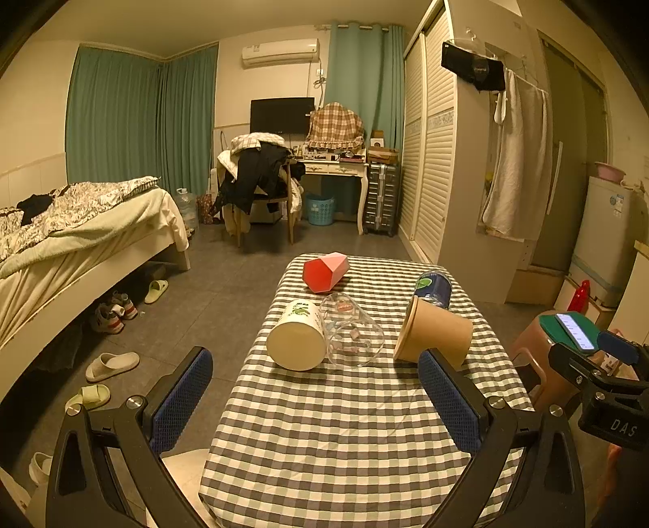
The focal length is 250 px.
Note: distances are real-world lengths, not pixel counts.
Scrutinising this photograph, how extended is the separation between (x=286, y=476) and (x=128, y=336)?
1.206m

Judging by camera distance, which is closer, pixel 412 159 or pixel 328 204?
pixel 412 159

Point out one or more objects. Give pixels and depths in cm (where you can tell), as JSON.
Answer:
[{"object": "clear cup", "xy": [351, 330]}, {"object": "blue cup", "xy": [434, 286], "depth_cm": 36.2}, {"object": "red cup", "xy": [327, 271], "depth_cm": 43.5}, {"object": "checked bench", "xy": [349, 439], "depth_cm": 20.9}, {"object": "white cup", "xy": [298, 335], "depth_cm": 27.5}, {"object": "brown paper cup", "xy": [434, 335], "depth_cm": 26.1}]

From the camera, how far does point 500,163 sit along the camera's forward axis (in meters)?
0.949

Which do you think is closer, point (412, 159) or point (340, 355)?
point (340, 355)

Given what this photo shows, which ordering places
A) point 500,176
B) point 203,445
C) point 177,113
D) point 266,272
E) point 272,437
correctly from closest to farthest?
point 272,437
point 203,445
point 500,176
point 266,272
point 177,113

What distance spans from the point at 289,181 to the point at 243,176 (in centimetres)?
42.1

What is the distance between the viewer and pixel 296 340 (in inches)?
10.92

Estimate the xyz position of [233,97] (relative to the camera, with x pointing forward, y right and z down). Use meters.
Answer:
(2.294, -0.972, -2.169)

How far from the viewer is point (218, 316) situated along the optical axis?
1190mm

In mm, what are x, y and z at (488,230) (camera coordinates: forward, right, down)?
(1140, 975, -274)

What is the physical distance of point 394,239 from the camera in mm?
2329

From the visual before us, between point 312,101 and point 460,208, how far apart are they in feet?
6.656

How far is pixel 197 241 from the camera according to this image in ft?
7.041

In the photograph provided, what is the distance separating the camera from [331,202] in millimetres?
2498

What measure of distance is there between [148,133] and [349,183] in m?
2.787

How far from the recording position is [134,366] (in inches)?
31.91

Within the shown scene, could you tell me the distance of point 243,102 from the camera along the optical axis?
231.2 centimetres
